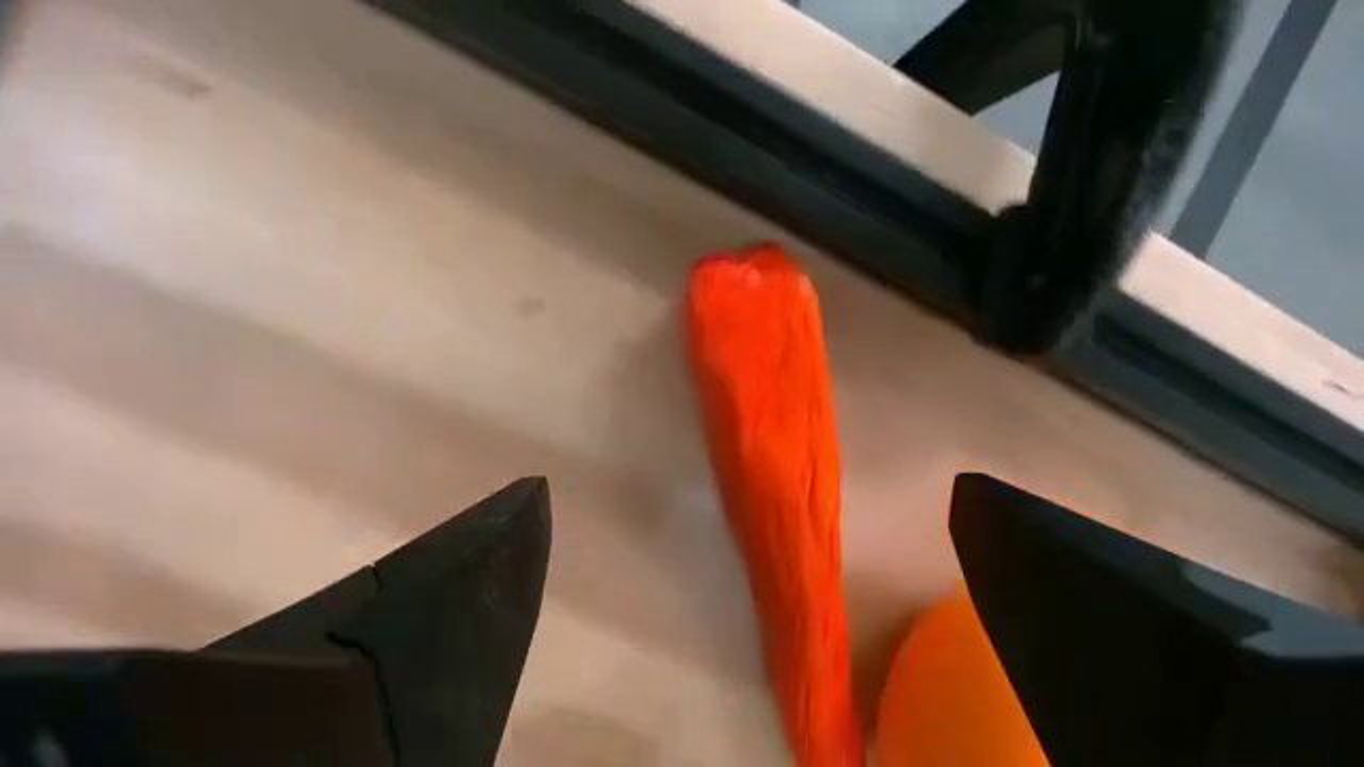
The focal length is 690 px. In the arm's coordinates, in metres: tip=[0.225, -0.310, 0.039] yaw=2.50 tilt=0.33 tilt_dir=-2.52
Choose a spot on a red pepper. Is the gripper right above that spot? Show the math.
Red pepper: at (772, 495)
Spot straight below the gripper: (731, 466)
Gap right in the picture ≈ 0.009 m
Gap up in the picture ≈ -0.006 m
Picture right, in the arm's axes = (cos(yaw), sin(yaw)) = (cos(2.50), sin(2.50)) = (-0.801, 0.598)
Picture up, in the arm's axes = (-sin(yaw), cos(yaw)) = (-0.598, -0.801)
Move = gap right × picture right + gap up × picture up = 0.009 × (-0.801, 0.598) + (-0.006) × (-0.598, -0.801) = (-0.004, 0.010) m
New position = tip + move = (0.225, -0.310) + (-0.004, 0.010) = (0.221, -0.300) m
Length of the move = √((-0.004)² + 0.010²) = 0.011 m
Lined up (within 0.02 m)? 0.011 < 0.02, so yes
